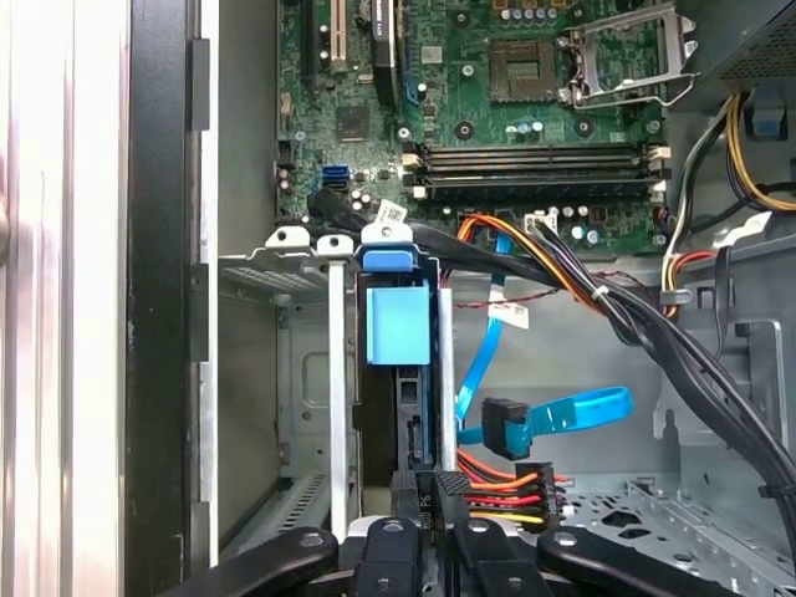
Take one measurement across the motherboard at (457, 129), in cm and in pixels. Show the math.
Actual span ~ 24.4 cm
Endpoints: (279, 129), (664, 129)
Apparent span = 664 - 279 = 385 px
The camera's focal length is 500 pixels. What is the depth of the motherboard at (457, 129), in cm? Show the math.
Depth = focal length * actual span / apparent span = 500 * 24.4 / 385 = 31.7 cm
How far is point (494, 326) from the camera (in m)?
0.254
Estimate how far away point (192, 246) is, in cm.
15.8
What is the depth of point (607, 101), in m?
0.306
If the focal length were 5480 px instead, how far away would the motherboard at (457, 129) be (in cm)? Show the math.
Depth = focal length * actual span / apparent span = 5480 * 24.4 / 385 = 347.3 cm
